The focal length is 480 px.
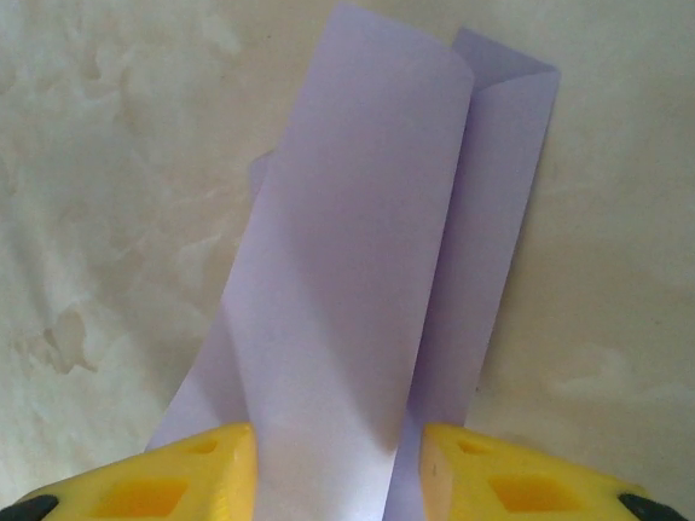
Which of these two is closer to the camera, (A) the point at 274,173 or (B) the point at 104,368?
(A) the point at 274,173

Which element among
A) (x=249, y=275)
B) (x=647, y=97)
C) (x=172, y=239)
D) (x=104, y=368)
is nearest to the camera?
(x=647, y=97)

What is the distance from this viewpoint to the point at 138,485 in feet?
0.227

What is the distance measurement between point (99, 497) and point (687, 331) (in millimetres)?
90

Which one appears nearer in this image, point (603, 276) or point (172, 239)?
point (603, 276)

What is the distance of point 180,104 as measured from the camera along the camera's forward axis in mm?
139

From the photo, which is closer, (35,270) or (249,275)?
(249,275)

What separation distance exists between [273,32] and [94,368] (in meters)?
0.145

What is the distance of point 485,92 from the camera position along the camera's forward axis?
0.088 metres

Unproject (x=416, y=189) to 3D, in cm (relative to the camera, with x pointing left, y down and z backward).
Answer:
(-1.3, -1.4, -9.1)

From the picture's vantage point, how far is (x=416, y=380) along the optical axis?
0.098 m

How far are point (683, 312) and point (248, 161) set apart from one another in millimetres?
100

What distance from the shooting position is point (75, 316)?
190mm

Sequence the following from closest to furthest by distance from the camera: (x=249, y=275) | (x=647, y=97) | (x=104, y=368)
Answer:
1. (x=647, y=97)
2. (x=249, y=275)
3. (x=104, y=368)

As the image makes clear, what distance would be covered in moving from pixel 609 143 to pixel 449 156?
0.087 ft

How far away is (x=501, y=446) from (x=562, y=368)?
0.019 metres

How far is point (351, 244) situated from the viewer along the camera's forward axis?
94 millimetres

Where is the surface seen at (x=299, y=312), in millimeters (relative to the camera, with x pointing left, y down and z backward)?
(10, 11, -96)

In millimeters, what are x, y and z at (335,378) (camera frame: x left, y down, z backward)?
(2, 23, -94)

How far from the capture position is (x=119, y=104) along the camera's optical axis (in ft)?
0.517

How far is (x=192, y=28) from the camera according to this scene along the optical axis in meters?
0.133

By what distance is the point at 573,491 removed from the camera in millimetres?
66

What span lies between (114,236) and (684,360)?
0.544 ft
